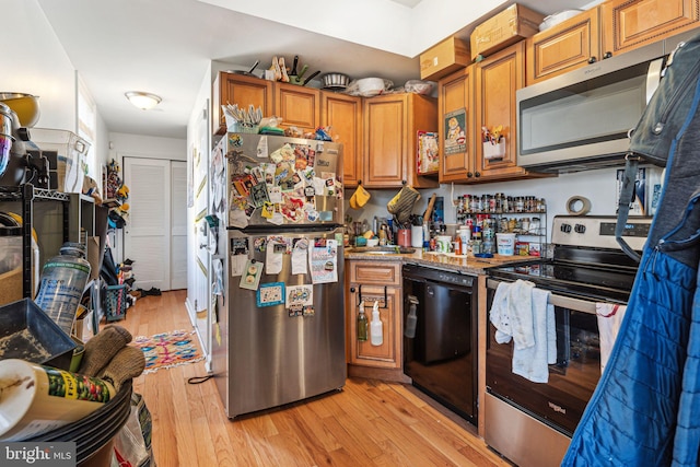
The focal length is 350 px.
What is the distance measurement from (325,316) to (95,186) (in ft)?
5.01

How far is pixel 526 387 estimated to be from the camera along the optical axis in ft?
5.37

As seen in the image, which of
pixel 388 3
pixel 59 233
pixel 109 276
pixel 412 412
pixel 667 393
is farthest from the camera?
pixel 109 276

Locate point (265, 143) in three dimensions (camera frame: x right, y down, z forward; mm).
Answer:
(-506, -536, 2119)

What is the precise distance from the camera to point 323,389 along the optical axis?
235 centimetres

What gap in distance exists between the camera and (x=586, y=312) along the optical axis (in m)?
1.39

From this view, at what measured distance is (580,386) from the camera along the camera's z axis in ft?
4.73

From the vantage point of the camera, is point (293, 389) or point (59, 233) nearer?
point (59, 233)

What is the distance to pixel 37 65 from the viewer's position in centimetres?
208

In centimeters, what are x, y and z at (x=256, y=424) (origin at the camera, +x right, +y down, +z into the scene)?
(-54, 111, 206)

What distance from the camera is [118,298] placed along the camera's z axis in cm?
404

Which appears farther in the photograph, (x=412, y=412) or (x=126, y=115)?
(x=126, y=115)

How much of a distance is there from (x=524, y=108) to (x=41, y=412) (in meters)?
2.22

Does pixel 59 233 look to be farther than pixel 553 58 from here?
No

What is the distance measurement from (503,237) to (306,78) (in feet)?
6.66

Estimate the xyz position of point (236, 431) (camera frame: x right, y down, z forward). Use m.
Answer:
(-0.64, 1.11, 1.99)

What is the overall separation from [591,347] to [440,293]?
2.80 ft

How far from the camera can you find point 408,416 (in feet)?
6.92

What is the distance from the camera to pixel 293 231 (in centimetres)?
223

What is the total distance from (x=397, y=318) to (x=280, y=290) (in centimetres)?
85

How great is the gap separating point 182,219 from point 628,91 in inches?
223

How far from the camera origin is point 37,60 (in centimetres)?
208

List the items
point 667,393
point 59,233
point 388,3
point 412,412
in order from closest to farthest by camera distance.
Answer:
1. point 667,393
2. point 59,233
3. point 412,412
4. point 388,3
